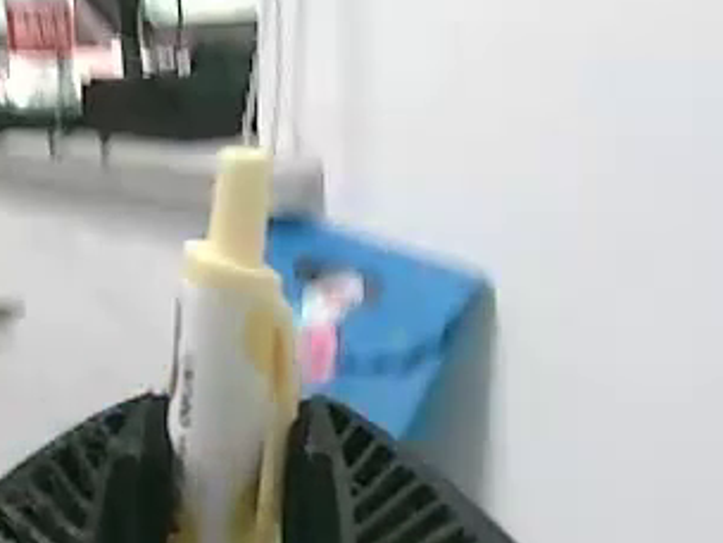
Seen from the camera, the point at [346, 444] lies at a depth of 120 mm.
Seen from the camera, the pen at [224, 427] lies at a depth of 125 mm.
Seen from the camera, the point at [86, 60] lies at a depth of 1023 mm.
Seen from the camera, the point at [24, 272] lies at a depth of 924 mm.
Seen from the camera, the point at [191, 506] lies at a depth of 128 mm.
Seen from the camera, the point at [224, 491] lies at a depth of 128 mm.
